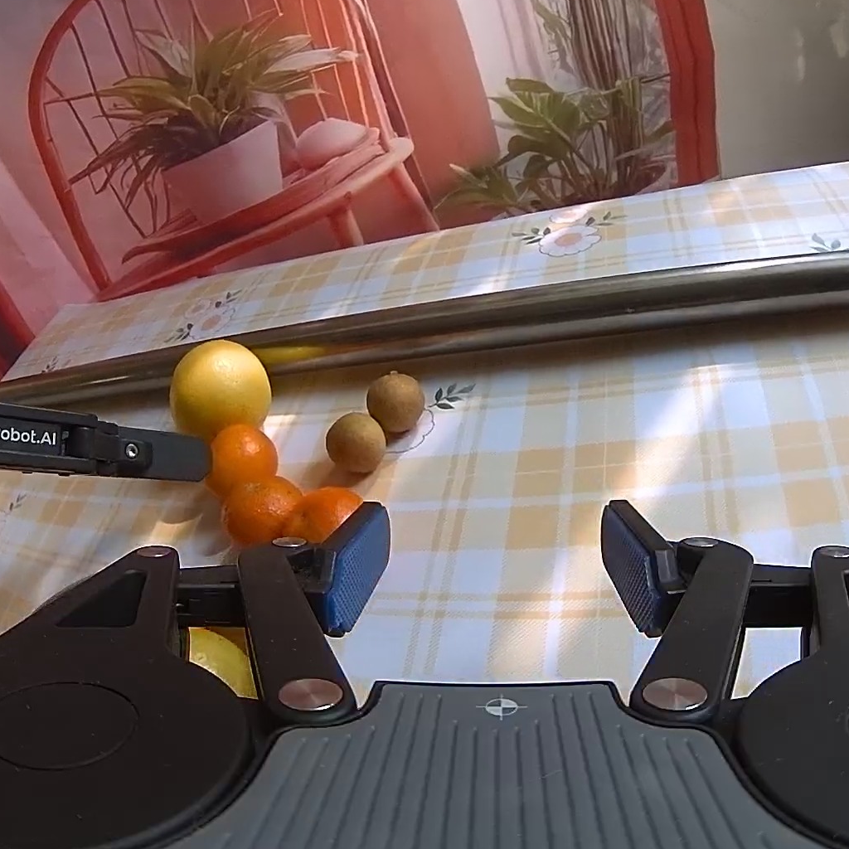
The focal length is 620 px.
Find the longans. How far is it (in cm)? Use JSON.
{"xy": [355, 442], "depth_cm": 26.5}
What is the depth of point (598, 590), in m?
0.203
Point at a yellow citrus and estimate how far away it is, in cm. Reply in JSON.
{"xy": [220, 390], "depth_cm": 28.4}
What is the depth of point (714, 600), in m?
0.076
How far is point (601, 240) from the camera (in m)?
0.371
